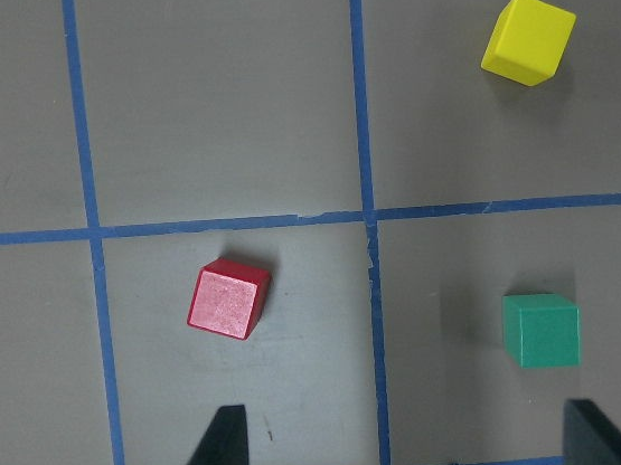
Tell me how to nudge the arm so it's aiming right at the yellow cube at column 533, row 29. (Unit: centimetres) 11.7cm to the right, 18.2cm up
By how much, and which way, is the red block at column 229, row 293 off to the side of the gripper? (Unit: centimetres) 11.6cm to the left
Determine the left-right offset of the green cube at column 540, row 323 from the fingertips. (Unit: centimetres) 13.2cm to the right
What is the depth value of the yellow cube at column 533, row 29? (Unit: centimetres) Roughly 39.1cm
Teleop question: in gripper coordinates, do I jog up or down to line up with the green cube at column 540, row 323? Down
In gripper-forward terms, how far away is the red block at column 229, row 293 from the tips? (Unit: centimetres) Roughly 24.8cm
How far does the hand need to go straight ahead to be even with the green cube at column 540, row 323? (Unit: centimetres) Roughly 25.1cm
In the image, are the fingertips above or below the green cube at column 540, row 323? Below
